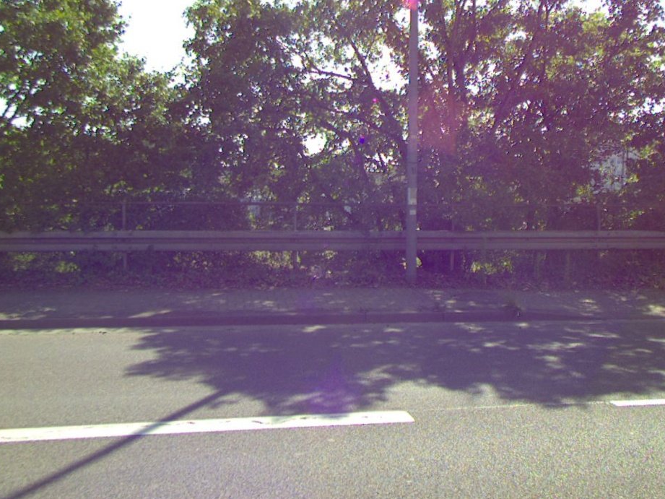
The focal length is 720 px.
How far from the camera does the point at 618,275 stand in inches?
463

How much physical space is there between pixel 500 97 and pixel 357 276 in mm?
5208

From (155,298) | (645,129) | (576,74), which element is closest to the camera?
(155,298)

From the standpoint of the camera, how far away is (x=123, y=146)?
11348 millimetres

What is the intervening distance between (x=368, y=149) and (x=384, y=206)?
1.81m

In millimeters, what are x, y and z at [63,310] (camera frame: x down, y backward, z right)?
(726, -8944, -3334)

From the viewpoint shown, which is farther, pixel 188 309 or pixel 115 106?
pixel 115 106

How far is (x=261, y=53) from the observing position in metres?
13.2

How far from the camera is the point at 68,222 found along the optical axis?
11.3 metres

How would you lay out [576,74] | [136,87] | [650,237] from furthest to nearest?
[576,74], [650,237], [136,87]

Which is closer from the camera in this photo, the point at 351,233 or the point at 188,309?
the point at 188,309

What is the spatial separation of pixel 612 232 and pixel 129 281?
26.3 ft

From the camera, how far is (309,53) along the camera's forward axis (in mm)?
13182

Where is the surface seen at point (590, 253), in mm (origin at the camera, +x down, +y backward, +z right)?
(52, -11819, 4245)

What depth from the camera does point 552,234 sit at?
39.9ft

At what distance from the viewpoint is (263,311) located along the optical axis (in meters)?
8.99

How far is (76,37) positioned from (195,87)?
6.66 feet

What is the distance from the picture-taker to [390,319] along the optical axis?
905 centimetres

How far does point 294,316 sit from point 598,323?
3.76 m

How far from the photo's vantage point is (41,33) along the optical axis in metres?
10.7

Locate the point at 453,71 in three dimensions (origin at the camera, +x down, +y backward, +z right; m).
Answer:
(-3.74, -15.47, 2.64)

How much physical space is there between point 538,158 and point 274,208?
513 cm

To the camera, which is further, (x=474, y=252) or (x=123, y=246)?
(x=474, y=252)
